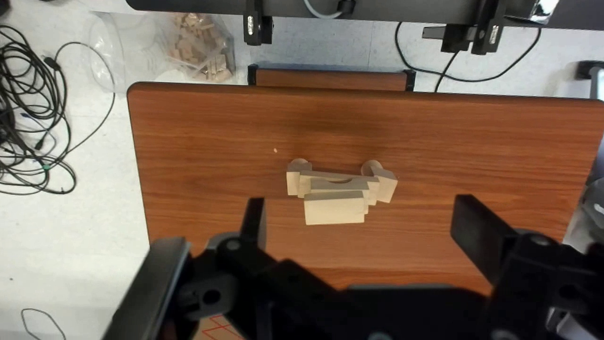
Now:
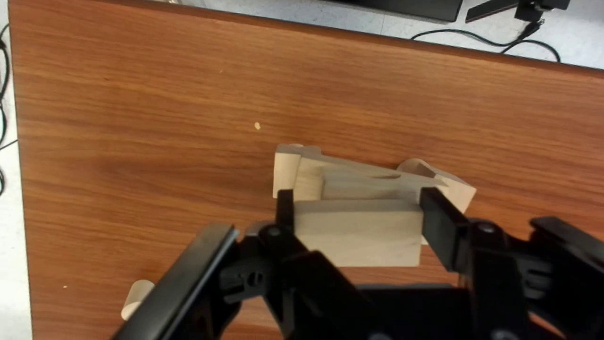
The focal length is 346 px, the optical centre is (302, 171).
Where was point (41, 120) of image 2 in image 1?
[150, 159]
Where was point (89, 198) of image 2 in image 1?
[182, 200]
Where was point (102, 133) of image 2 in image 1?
[186, 163]
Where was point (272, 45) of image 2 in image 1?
[279, 104]
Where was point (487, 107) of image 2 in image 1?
[412, 127]
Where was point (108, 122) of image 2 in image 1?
[188, 156]
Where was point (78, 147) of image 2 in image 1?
[173, 172]
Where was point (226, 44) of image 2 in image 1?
[252, 106]
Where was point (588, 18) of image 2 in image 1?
out of view
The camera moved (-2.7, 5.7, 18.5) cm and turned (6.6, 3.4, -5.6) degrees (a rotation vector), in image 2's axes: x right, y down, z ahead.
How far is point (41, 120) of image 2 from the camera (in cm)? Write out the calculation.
In image 1: (150, 159)
Lens distortion: small
Corrected for the turn = (150, 159) rotated by (-6.6, -3.4, 5.6) degrees = (125, 183)
Shift in x = 125 - 41 = 84 px
Pixels from centre = 125 - 302 = -177 px
Depth = (focal length · move right - pixels from centre · move ahead) / shift = (346 · (-2.7) - (-177) · 18.5) / 84 = (-934.2 - (-3274.5)) / 84 = 2340.3 / 84 = 27.9 cm
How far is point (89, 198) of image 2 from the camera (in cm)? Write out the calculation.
In image 1: (182, 200)
Lens distortion: small
Corrected for the turn = (182, 200) rotated by (-6.6, -3.4, 5.6) degrees = (152, 228)
Shift in x = 152 - 89 = 63 px
Pixels from centre = 152 - 302 = -150 px
Depth = (focal length · move right - pixels from centre · move ahead) / shift = (346 · (-2.7) - (-150) · 18.5) / 63 = (-934.2 - (-2775)) / 63 = 1840.8 / 63 = 29.2 cm
